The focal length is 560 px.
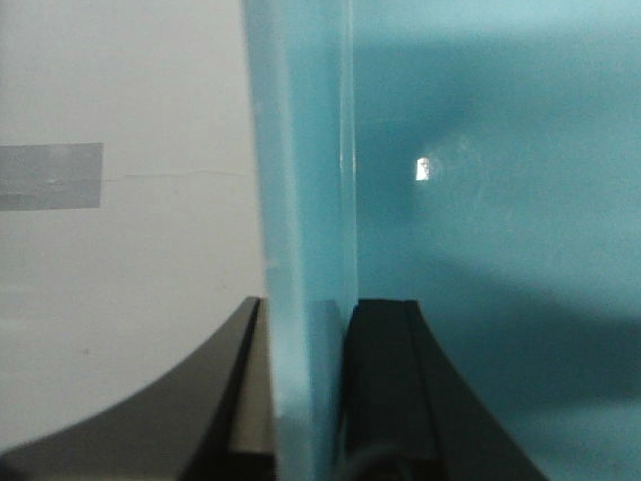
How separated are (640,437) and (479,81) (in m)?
0.113

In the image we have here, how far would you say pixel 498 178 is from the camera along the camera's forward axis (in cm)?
16.5

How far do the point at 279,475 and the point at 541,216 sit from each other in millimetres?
119

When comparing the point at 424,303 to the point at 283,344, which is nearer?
the point at 283,344

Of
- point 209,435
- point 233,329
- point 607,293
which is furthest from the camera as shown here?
point 607,293

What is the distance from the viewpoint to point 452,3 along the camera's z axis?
16.8 centimetres

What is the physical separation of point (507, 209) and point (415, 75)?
0.049 metres

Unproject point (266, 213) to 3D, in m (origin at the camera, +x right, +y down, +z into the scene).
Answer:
(-0.022, -0.011, 0.227)

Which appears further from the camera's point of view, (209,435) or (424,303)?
(424,303)

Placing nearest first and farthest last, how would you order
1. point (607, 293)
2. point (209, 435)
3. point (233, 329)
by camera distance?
point (209, 435), point (233, 329), point (607, 293)

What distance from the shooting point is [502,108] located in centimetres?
16.6

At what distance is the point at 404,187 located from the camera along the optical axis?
0.563ft

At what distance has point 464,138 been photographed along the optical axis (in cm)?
16.8

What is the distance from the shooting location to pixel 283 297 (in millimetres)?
73

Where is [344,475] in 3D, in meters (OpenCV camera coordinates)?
(0.003, 0.032, 0.079)

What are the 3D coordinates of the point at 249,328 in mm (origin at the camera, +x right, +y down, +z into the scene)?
(-13, 15, 99)

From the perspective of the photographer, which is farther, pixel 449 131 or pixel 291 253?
pixel 449 131

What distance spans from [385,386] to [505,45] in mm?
124

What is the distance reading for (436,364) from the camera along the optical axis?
9.1 cm

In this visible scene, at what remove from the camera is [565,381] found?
165mm

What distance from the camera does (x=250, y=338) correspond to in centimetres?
9.6

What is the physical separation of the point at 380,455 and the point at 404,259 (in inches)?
4.15

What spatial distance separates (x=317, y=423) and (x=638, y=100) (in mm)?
140
